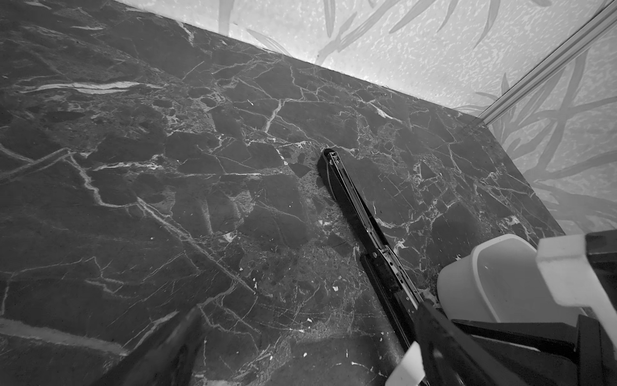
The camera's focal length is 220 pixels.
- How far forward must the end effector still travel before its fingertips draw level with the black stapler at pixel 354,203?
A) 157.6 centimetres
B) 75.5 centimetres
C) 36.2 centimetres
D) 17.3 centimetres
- D
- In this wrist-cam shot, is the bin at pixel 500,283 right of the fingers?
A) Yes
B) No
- A
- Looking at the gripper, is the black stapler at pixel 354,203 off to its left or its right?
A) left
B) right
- B
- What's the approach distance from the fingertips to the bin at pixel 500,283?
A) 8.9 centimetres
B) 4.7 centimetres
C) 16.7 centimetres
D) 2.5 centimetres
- C
